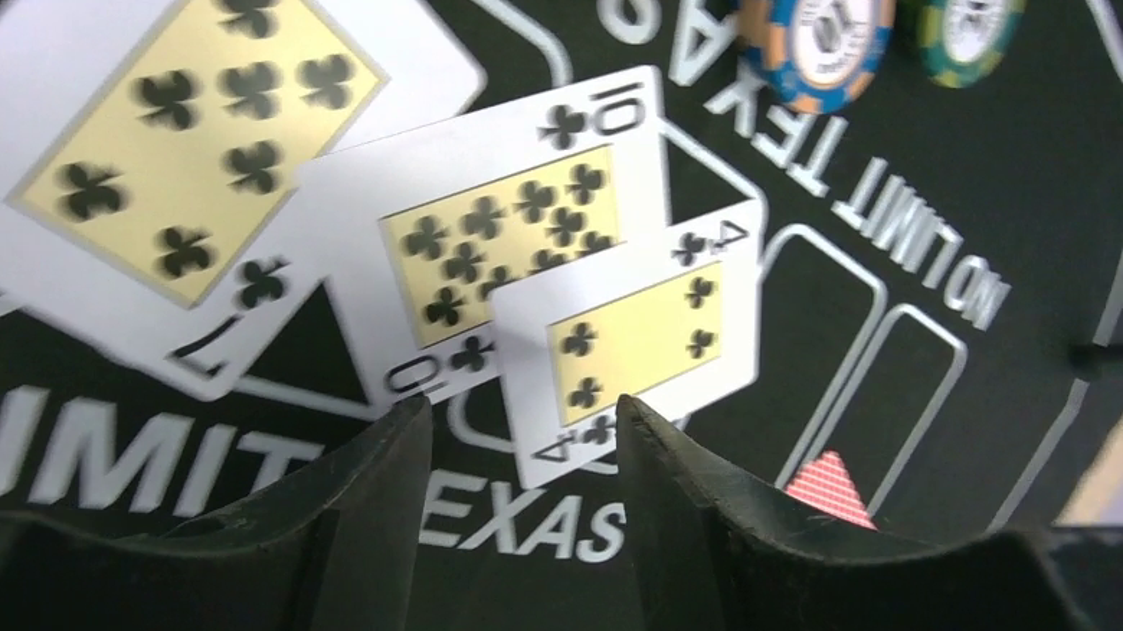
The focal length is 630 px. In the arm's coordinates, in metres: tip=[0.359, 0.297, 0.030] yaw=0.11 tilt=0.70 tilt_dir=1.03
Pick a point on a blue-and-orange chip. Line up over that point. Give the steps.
Blue-and-orange chip: at (817, 30)
Going straight down, the gripper lands at: (488, 419)
Offset right in the image ≈ 0.075 m
Offset up in the image ≈ 0.094 m
Image right, in the arm's axes = (cos(yaw), sin(yaw)) = (cos(0.11), sin(0.11)) = (0.994, 0.110)
Image up, in the arm's axes = (-sin(yaw), cos(yaw)) = (-0.110, 0.994)
Move = offset right * image right + offset up * image up = 0.075 * (0.994, 0.110) + 0.094 * (-0.110, 0.994) = (0.064, 0.102) m
New position = tip + move = (0.359, 0.297) + (0.064, 0.102) = (0.423, 0.399) m
Length of the move = sqrt(0.064^2 + 0.102^2) = 0.120 m
Lined up before the move (within 0.02 m)? 0.120 >= 0.02, so no
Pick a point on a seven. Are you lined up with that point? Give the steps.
Seven: at (176, 153)
Going straight down, the gripper lands at: (488, 419)
Offset right in the image ≈ -0.062 m
Offset up in the image ≈ 0.066 m
Image right, in the arm's axes = (cos(yaw), sin(yaw)) = (cos(0.11), sin(0.11)) = (0.994, 0.110)
Image up, in the arm's axes = (-sin(yaw), cos(yaw)) = (-0.110, 0.994)
Move = offset right * image right + offset up * image up = -0.062 * (0.994, 0.110) + 0.066 * (-0.110, 0.994) = (-0.069, 0.059) m
New position = tip + move = (0.359, 0.297) + (-0.069, 0.059) = (0.290, 0.356) m
Length of the move = sqrt((-0.069)^2 + 0.059^2) = 0.091 m
Lined up (within 0.02 m)? 0.091 >= 0.02, so no
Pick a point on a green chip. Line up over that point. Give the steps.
Green chip: at (975, 23)
Going straight down, the gripper lands at: (488, 419)
Offset right in the image ≈ 0.138 m
Offset up in the image ≈ 0.102 m
Image right, in the arm's axes = (cos(yaw), sin(yaw)) = (cos(0.11), sin(0.11)) = (0.994, 0.110)
Image up, in the arm's axes = (-sin(yaw), cos(yaw)) = (-0.110, 0.994)
Move = offset right * image right + offset up * image up = 0.138 * (0.994, 0.110) + 0.102 * (-0.110, 0.994) = (0.126, 0.117) m
New position = tip + move = (0.359, 0.297) + (0.126, 0.117) = (0.485, 0.414) m
Length of the move = sqrt(0.126^2 + 0.117^2) = 0.172 m
Lined up before the move (within 0.02 m)? 0.172 >= 0.02, so no
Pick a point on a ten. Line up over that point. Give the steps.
Ten: at (507, 225)
Going straight down, the gripper lands at: (488, 419)
Offset right in the image ≈ 0.004 m
Offset up in the image ≈ 0.050 m
Image right, in the arm's axes = (cos(yaw), sin(yaw)) = (cos(0.11), sin(0.11)) = (0.994, 0.110)
Image up, in the arm's axes = (-sin(yaw), cos(yaw)) = (-0.110, 0.994)
Move = offset right * image right + offset up * image up = 0.004 * (0.994, 0.110) + 0.050 * (-0.110, 0.994) = (-0.002, 0.050) m
New position = tip + move = (0.359, 0.297) + (-0.002, 0.050) = (0.357, 0.347) m
Length of the move = sqrt((-0.002)^2 + 0.050^2) = 0.050 m
Lined up before the move (within 0.02 m)? 0.050 >= 0.02, so no
